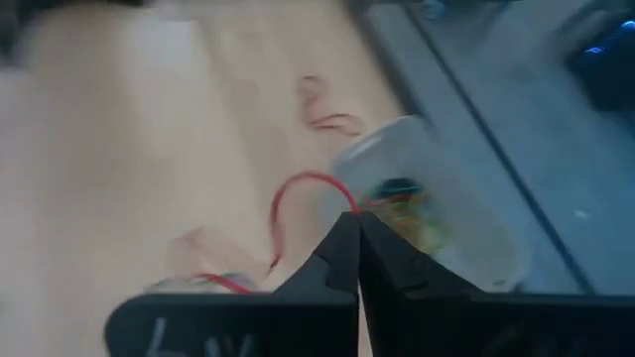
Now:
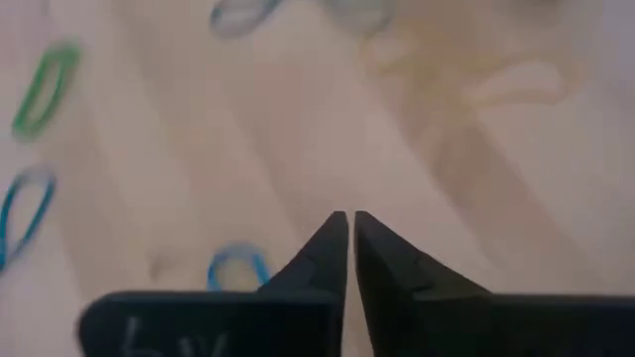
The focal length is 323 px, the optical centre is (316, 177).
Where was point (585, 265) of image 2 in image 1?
out of view
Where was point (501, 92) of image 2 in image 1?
out of view
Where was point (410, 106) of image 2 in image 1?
out of view
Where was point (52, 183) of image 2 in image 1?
out of view
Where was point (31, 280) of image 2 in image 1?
out of view
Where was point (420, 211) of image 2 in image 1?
out of view
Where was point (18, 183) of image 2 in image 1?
out of view
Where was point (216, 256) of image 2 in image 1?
out of view
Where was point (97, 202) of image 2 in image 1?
out of view
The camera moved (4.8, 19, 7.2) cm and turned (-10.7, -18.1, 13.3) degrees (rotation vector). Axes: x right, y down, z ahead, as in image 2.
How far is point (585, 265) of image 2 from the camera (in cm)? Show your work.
In image 1: out of view, so can't triangulate
Estimated depth ≈ 18.2 cm
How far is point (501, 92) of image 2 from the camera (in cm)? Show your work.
In image 1: out of view, so can't triangulate
Estimated depth ≈ 21.7 cm
